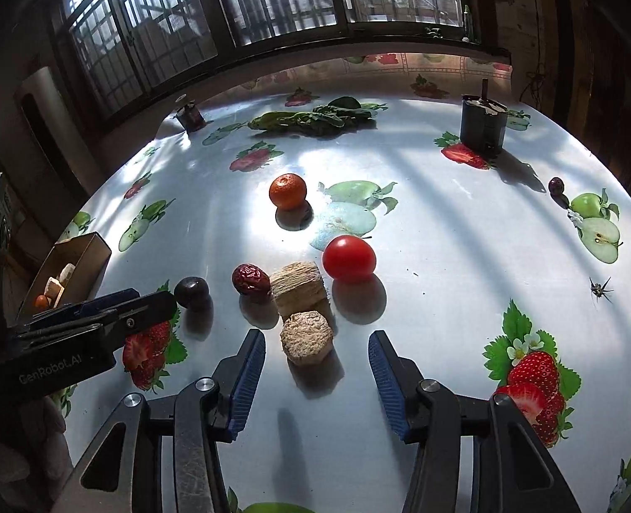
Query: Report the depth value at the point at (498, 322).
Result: 12.3 centimetres
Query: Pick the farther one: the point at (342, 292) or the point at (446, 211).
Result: the point at (446, 211)
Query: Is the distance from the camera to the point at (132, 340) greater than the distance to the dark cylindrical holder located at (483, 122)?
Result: no
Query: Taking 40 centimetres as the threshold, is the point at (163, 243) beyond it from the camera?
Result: no
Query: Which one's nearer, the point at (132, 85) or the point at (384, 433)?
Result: the point at (384, 433)
